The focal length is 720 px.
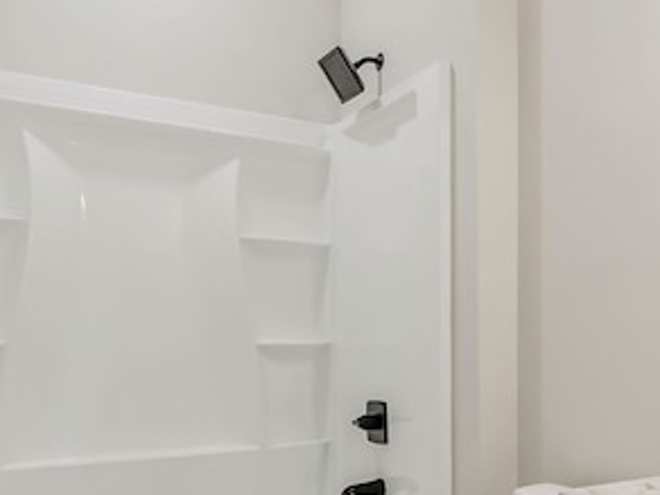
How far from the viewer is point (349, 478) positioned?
2669mm

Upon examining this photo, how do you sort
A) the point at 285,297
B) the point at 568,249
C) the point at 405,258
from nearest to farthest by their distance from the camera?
the point at 568,249, the point at 405,258, the point at 285,297

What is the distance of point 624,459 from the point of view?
67.6 inches

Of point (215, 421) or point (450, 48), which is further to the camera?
point (215, 421)

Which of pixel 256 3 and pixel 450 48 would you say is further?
pixel 256 3

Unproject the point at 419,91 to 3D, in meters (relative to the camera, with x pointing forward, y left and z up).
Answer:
(2.34, -0.29, 0.49)

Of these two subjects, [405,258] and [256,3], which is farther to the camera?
[256,3]

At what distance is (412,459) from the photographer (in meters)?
2.26

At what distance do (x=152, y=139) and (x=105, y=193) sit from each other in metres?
0.26

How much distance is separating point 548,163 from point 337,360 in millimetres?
1203

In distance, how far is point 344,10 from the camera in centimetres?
307

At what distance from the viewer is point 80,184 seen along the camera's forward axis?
8.64 ft

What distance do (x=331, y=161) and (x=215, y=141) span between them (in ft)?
1.48

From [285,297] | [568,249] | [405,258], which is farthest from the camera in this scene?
[285,297]

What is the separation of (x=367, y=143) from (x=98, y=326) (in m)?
1.14

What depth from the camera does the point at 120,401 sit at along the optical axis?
2579mm

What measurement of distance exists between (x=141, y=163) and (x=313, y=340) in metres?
0.90

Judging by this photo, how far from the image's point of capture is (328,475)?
279 cm

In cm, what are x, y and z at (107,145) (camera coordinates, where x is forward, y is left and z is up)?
(269, 75, 34)

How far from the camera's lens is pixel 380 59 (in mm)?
2669

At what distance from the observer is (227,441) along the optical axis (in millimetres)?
2699

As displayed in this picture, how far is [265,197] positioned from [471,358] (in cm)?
119

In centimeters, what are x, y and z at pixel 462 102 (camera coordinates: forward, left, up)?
(217, -40, 43)
